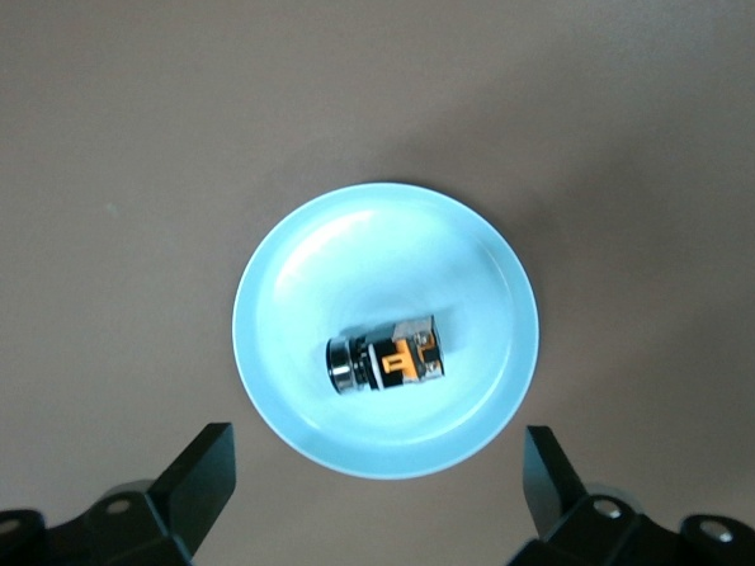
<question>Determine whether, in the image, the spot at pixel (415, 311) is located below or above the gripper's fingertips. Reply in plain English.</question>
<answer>The spot at pixel (415, 311) appears above the gripper's fingertips in the image.</answer>
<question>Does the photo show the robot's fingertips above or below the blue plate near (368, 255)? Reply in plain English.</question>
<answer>In the photo, the robot's fingertips are below the blue plate near (368, 255).</answer>
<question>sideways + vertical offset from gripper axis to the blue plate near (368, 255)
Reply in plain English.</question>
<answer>It needs 0.015 m to the left and 0.057 m up.</answer>
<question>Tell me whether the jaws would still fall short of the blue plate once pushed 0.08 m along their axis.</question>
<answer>Yes.</answer>
